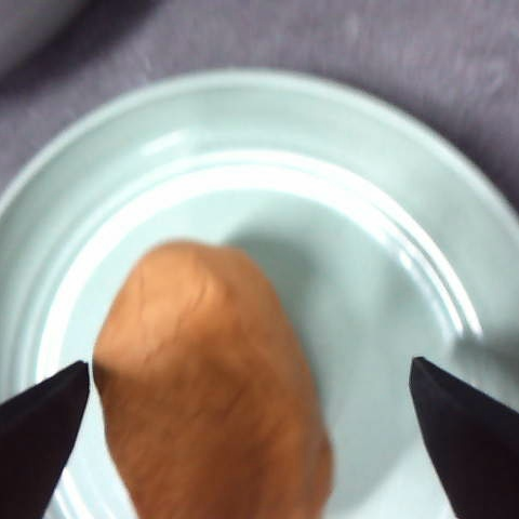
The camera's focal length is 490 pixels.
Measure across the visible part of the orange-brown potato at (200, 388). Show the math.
Real size ≈ 6.1 cm
Opposite edges: (103, 407), (307, 368)
Size in the image = sqrt((307 - 103)^2 + (407 - 368)^2) = 208 px
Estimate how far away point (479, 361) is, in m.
0.141
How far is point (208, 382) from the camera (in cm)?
12.2
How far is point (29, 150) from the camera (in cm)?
20.4
